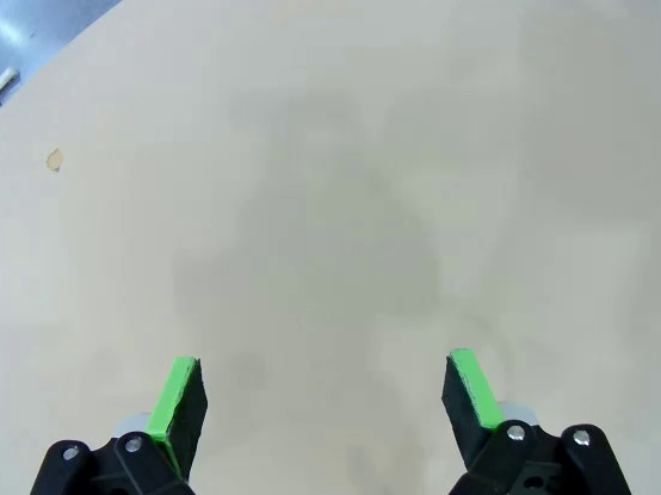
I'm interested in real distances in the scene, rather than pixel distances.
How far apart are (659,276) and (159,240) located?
1.112 feet

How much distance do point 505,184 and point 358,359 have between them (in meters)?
0.140

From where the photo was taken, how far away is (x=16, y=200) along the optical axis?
0.288 meters

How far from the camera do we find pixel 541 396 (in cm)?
23.5

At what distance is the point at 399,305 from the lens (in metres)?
0.251

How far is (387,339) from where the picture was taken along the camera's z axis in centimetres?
24.9

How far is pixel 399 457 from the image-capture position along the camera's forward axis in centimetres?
24.0

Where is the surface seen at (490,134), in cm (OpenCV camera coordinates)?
(10.2, -7.2, 25.6)

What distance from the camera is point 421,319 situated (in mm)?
248

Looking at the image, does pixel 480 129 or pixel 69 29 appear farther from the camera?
pixel 69 29

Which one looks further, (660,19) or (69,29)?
(69,29)

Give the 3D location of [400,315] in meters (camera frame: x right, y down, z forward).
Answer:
(0.041, 0.040, 0.250)

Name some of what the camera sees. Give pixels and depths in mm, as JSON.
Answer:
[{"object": "bare tan tabletop", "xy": [338, 190], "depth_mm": 262}]

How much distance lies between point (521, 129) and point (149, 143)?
0.825 feet

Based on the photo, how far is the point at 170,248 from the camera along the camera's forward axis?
269 mm

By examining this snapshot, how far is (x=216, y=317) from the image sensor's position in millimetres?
261

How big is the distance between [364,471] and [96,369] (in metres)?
0.194

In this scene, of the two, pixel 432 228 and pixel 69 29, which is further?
pixel 69 29
